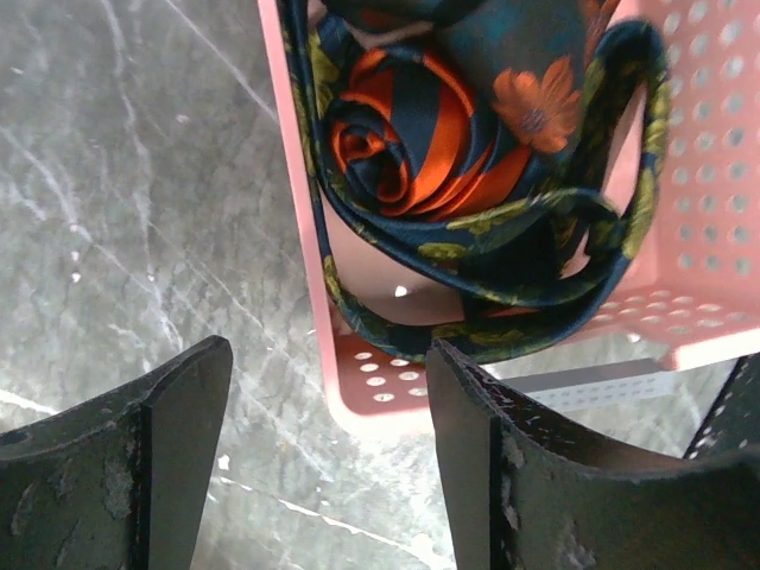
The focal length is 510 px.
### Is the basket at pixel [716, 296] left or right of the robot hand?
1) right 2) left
1

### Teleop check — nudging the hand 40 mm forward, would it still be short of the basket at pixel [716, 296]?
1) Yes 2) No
1

